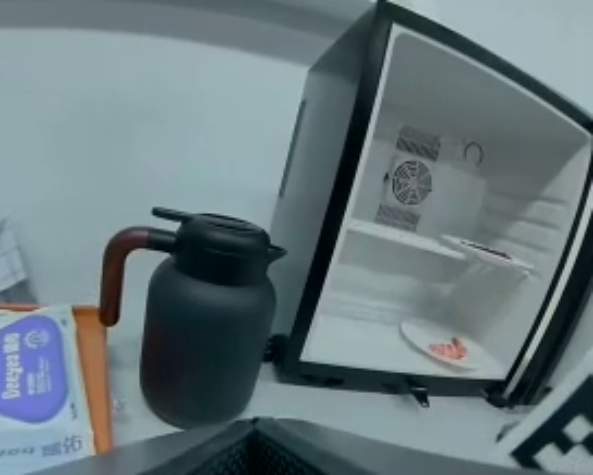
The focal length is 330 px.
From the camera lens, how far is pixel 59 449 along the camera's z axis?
0.490ft

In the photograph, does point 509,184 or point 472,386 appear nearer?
point 472,386

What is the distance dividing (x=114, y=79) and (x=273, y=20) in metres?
0.478

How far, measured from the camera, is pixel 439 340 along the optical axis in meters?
0.539

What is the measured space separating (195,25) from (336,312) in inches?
33.14

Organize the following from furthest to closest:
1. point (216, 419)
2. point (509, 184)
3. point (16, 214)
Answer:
1. point (16, 214)
2. point (509, 184)
3. point (216, 419)

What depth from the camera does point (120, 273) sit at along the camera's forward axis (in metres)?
0.289

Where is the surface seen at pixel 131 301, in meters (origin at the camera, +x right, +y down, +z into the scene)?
(-0.475, 0.186, 0.866)

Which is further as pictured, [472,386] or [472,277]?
[472,277]

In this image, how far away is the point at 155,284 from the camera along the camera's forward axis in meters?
0.287

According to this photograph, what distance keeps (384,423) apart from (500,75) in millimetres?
477

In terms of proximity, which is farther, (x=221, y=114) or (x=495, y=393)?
(x=221, y=114)

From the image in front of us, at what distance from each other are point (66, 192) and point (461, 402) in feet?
3.562

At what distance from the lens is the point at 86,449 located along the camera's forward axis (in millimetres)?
157

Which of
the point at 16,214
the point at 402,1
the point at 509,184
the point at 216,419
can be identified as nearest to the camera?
the point at 216,419

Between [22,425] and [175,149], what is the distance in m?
0.818

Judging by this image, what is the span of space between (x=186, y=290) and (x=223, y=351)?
2.67 inches

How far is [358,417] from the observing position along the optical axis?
16.06 inches

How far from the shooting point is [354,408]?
1.391ft

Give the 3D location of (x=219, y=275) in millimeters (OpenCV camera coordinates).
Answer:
(-68, 34, 282)

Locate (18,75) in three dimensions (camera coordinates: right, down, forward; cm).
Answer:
(-81.0, -51.2, 73.0)

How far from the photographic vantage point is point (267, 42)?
33.72 inches

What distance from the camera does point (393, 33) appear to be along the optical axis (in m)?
0.340
